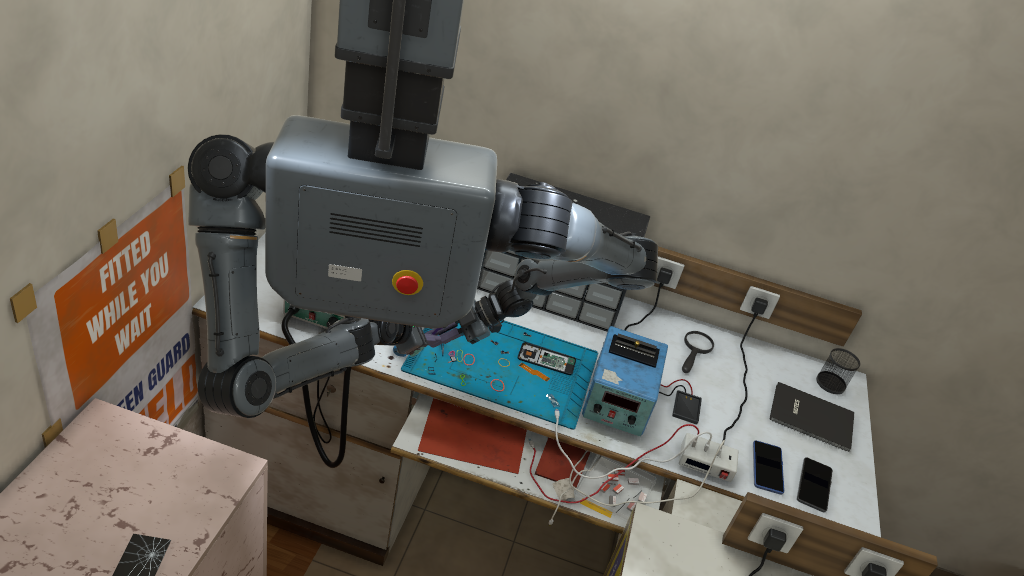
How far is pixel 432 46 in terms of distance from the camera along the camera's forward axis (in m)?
1.073

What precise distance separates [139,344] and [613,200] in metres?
1.243

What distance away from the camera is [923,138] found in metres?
1.991

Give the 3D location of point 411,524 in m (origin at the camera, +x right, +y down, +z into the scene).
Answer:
(-0.313, 0.736, 2.633)

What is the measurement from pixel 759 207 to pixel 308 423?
1.286m

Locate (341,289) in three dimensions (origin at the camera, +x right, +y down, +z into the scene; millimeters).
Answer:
(-262, 2, 1301)

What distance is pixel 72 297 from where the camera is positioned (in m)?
1.617

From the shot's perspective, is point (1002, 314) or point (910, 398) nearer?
point (1002, 314)

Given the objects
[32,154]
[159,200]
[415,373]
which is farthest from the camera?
[415,373]

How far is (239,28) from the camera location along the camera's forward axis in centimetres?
190.9

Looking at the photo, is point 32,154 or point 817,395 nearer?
point 32,154

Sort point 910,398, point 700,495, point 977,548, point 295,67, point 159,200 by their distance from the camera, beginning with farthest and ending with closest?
point 977,548 → point 910,398 → point 295,67 → point 700,495 → point 159,200

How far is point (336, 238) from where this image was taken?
48.89 inches

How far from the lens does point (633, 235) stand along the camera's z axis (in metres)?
1.650

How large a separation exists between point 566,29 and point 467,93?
32.6 cm

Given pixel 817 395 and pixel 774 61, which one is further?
pixel 817 395

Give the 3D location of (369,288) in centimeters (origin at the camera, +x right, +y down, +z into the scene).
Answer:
(-21.9, 0.1, 129.9)

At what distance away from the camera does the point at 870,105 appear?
6.502ft

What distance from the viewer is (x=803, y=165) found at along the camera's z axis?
2.108 m

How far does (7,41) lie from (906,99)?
5.914 feet

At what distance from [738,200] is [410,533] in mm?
1395

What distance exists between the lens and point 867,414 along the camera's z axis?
226.9 cm

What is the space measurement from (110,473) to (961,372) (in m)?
2.126
